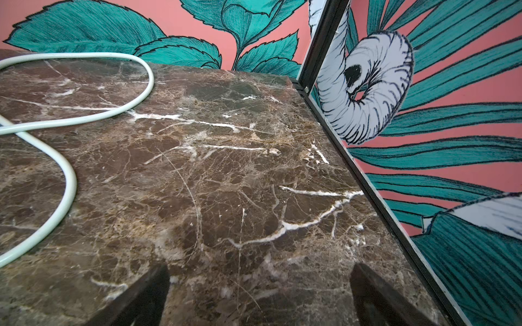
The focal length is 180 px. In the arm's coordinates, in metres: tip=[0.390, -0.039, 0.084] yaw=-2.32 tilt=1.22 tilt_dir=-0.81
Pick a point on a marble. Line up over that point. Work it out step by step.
Marble: pixel (218, 187)
Going straight down, the gripper lands at: (243, 300)
Offset right in the picture ≈ -0.035 m
Offset up in the picture ≈ 0.097 m
Picture right, in the arm's axes = (cos(yaw), sin(yaw)) = (cos(-2.32), sin(-2.32)) = (-0.681, -0.732)
Picture up, in the arm's axes = (-sin(yaw), cos(yaw)) = (0.732, -0.681)
Move = offset right * picture right + offset up * picture up = -0.035 * (-0.681, -0.732) + 0.097 * (0.732, -0.681) = (0.095, -0.040) m
Goal = tip + move = (0.390, -0.039) + (0.095, -0.040) = (0.485, -0.079) m
Length of the move = sqrt(0.095^2 + (-0.040)^2) = 0.103 m
Lined up before the move (within 0.02 m)? 0.103 >= 0.02, so no
